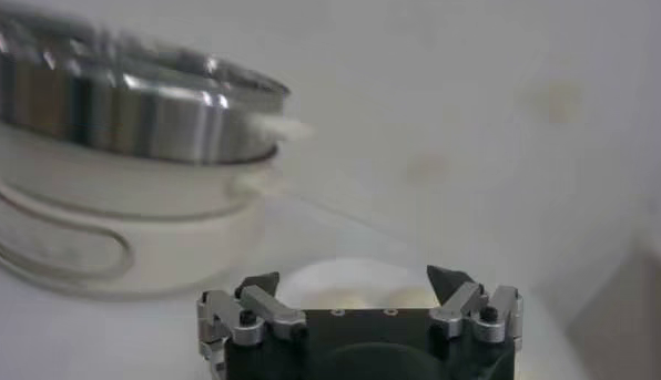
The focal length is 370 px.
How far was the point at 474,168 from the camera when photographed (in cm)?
65.0

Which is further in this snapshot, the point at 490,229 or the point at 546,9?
the point at 490,229

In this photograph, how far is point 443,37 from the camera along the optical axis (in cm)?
61.2

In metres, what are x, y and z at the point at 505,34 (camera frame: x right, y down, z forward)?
(0.284, -0.253, 0.586)

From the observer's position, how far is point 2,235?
0.32m

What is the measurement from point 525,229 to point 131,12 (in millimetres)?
880

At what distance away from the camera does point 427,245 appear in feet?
2.30

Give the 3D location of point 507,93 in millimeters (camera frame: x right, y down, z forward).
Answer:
(298, -162, 606)

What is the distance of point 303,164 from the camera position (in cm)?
72.7

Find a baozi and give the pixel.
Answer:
(342, 299)

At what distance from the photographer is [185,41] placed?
0.74m

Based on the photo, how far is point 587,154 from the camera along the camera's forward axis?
1.956ft

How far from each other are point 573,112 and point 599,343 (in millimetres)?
432

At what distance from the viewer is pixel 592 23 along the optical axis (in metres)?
0.55

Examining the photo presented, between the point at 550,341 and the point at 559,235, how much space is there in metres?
0.18

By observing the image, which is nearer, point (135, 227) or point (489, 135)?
point (135, 227)

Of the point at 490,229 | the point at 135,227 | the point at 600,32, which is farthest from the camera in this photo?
the point at 490,229

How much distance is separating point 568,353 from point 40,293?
27.71 inches
